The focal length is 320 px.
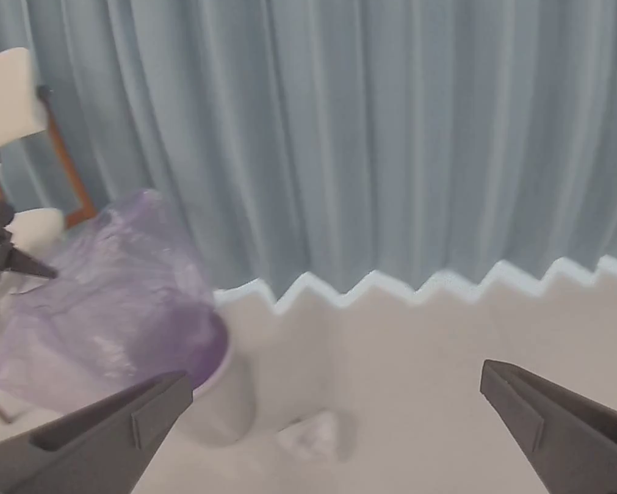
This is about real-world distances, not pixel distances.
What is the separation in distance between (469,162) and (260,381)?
2.262 feet

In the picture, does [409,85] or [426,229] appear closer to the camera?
[409,85]

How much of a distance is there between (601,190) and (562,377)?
0.475 metres

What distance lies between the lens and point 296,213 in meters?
0.834

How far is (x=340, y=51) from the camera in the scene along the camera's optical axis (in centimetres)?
53.8

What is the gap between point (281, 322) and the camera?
83.6 centimetres

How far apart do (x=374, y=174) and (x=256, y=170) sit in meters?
0.279

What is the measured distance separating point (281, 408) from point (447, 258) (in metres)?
0.574

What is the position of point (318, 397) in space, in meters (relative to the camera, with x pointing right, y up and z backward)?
(0.018, -0.325, -0.651)

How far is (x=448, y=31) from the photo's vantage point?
0.488 metres

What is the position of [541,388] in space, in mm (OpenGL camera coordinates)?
(55, -36, -61)

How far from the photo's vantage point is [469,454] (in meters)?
0.488

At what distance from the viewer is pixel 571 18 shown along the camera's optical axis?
15.33 inches

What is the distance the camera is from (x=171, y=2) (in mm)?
535

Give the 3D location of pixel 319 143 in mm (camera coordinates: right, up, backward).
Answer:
(21, 218, -642)

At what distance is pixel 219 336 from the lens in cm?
54.7

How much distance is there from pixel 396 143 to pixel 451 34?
0.838 feet

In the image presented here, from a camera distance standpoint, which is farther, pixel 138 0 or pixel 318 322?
pixel 318 322

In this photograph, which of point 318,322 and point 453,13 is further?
point 318,322

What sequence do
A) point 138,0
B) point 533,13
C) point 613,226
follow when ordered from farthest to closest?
point 613,226 → point 138,0 → point 533,13

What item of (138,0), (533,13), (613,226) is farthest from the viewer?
(613,226)

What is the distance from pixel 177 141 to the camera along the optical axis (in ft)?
2.256

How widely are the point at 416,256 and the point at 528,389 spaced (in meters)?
0.739
